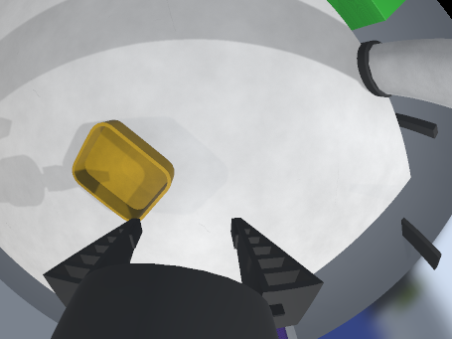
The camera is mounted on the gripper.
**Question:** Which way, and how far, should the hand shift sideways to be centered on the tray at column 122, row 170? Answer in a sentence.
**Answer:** The sideways correction needed to align the end effector with the tray is 9.3 cm left.

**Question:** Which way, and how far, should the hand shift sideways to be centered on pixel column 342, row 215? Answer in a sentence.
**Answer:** The sideways correction needed to align the end effector with pixel column 342, row 215 is 25.8 cm right.

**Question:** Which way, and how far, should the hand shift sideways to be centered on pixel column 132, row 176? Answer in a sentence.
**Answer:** The sideways correction needed to align the end effector with pixel column 132, row 176 is 8.0 cm left.

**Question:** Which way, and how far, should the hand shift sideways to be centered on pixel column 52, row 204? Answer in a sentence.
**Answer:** The sideways correction needed to align the end effector with pixel column 52, row 204 is 25.0 cm left.

